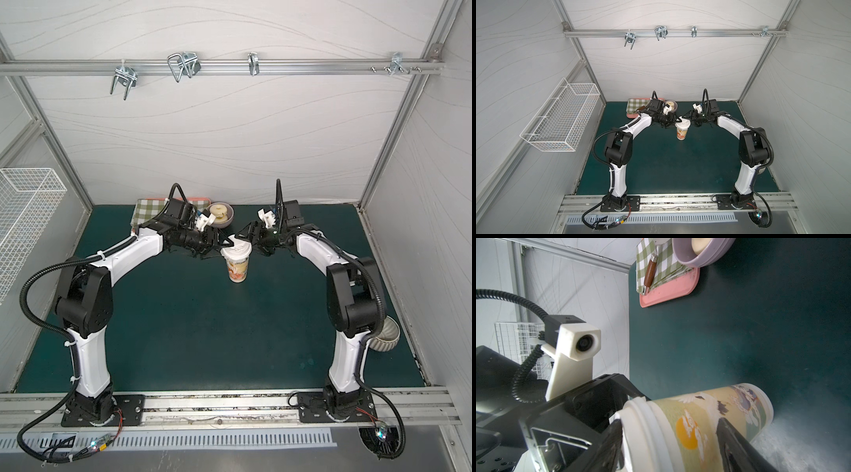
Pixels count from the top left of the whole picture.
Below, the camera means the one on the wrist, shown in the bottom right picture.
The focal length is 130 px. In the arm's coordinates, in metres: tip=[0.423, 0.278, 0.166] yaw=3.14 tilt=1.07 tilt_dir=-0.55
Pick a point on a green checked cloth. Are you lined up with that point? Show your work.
Green checked cloth: pixel (664, 264)
Spot straight below the gripper: (762, 394)
Error right in the picture ≈ -0.220 m
Error up in the picture ≈ 0.283 m
Picture right, in the arm's axes = (cos(yaw), sin(yaw)) = (cos(3.14), sin(3.14)) = (-1.000, 0.002)
Picture up, in the arm's axes = (-sin(yaw), cos(yaw)) = (-0.002, -1.000)
Move = error right × picture right + error up × picture up = -0.220 × (-1.000, 0.002) + 0.283 × (-0.002, -1.000) = (0.219, -0.283) m
Goal = tip + move = (0.423, 0.278) + (0.219, -0.283) = (0.642, -0.005) m
Distance to move = √(0.219² + (-0.283)²) = 0.358 m
Lined up (within 0.02 m)? 0.358 ≥ 0.02, so no
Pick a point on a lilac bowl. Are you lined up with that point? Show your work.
Lilac bowl: pixel (699, 258)
Spot straight below the gripper: (762, 394)
Error right in the picture ≈ -0.056 m
Error up in the picture ≈ 0.186 m
Picture right, in the arm's axes = (cos(yaw), sin(yaw)) = (cos(3.14), sin(3.14)) = (-1.000, 0.002)
Picture up, in the arm's axes = (-sin(yaw), cos(yaw)) = (-0.002, -1.000)
Move = error right × picture right + error up × picture up = -0.056 × (-1.000, 0.002) + 0.186 × (-0.002, -1.000) = (0.056, -0.186) m
Goal = tip + move = (0.423, 0.278) + (0.056, -0.186) = (0.479, 0.092) m
Distance to move = √(0.056² + (-0.186)²) = 0.194 m
Lined up (within 0.02 m)? 0.194 ≥ 0.02, so no
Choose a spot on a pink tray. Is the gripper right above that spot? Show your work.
Pink tray: pixel (670, 294)
Spot straight below the gripper: (762, 394)
Error right in the picture ≈ -0.201 m
Error up in the picture ≈ 0.200 m
Picture right, in the arm's axes = (cos(yaw), sin(yaw)) = (cos(3.14), sin(3.14)) = (-1.000, 0.002)
Picture up, in the arm's axes = (-sin(yaw), cos(yaw)) = (-0.002, -1.000)
Move = error right × picture right + error up × picture up = -0.201 × (-1.000, 0.002) + 0.200 × (-0.002, -1.000) = (0.201, -0.200) m
Goal = tip + move = (0.423, 0.278) + (0.201, -0.200) = (0.624, 0.078) m
Distance to move = √(0.201² + (-0.200)²) = 0.284 m
Lined up (within 0.02 m)? 0.284 ≥ 0.02, so no
